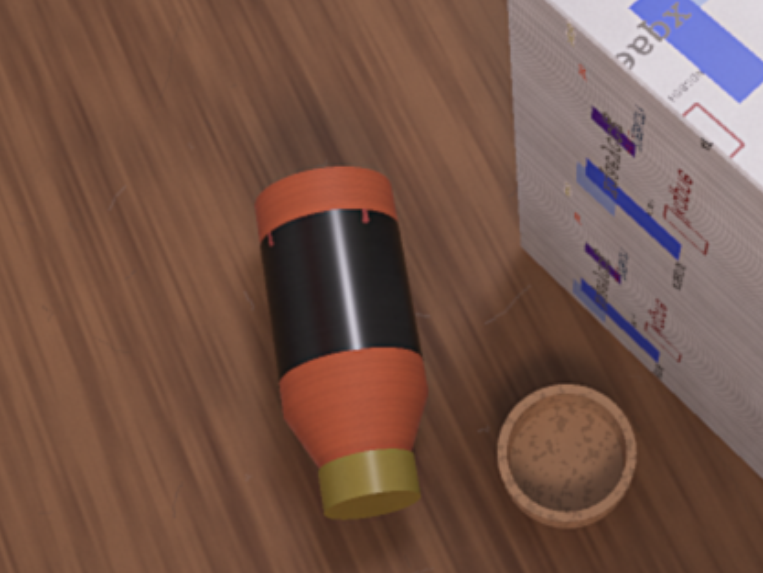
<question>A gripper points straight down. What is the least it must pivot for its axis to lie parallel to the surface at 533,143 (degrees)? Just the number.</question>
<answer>0</answer>
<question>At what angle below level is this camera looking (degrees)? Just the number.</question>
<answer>69</answer>
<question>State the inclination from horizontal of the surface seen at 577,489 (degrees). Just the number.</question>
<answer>0</answer>
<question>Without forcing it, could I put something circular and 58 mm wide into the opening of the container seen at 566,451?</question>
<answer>Nope.</answer>
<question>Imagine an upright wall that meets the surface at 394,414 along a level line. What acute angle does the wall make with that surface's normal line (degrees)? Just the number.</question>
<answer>47</answer>
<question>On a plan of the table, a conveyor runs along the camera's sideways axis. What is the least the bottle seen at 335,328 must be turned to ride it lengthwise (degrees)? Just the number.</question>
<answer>81</answer>
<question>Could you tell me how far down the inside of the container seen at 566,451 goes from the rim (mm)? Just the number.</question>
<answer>13</answer>
